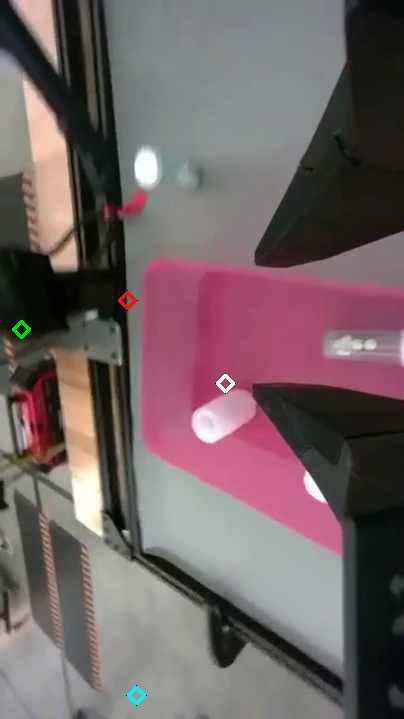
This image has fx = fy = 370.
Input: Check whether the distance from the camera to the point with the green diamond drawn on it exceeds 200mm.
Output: yes
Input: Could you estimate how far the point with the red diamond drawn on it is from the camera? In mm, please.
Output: The point with the red diamond drawn on it sits about 408mm away.
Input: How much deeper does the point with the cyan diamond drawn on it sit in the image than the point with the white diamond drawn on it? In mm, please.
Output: Looks like 2079mm.
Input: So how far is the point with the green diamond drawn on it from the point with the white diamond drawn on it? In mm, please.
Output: Looks like 188mm.
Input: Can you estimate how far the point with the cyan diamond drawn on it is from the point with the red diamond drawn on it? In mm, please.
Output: Around 3129mm.
